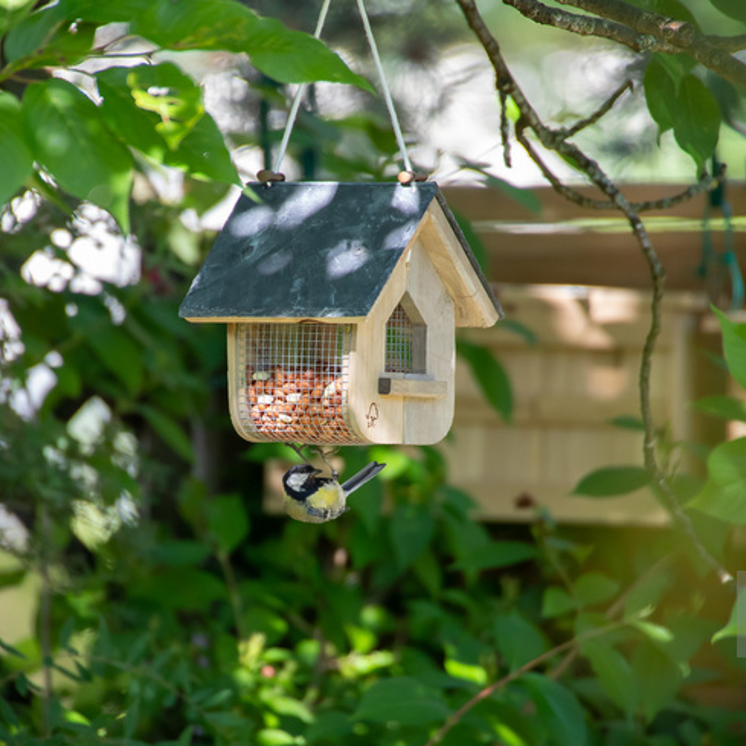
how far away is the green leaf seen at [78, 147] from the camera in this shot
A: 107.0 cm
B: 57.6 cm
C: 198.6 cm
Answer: A
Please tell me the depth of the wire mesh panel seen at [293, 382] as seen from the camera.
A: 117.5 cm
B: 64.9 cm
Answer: A
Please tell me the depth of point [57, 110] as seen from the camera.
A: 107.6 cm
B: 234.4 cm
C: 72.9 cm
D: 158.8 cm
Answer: A
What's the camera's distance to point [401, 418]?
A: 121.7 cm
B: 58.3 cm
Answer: A
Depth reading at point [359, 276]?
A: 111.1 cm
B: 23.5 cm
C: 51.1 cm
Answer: A
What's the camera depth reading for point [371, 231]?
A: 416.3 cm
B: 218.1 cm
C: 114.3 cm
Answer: C
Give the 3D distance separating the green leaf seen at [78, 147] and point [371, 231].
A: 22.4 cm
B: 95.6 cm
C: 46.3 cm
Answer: A
